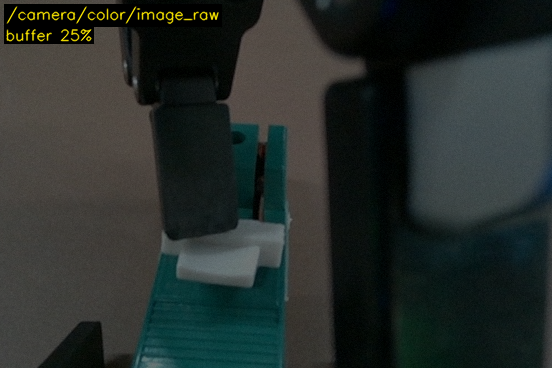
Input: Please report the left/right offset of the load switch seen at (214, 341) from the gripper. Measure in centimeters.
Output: Left by 0.2 cm.
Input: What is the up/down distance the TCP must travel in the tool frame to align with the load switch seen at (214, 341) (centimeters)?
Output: Up by 2.0 cm.
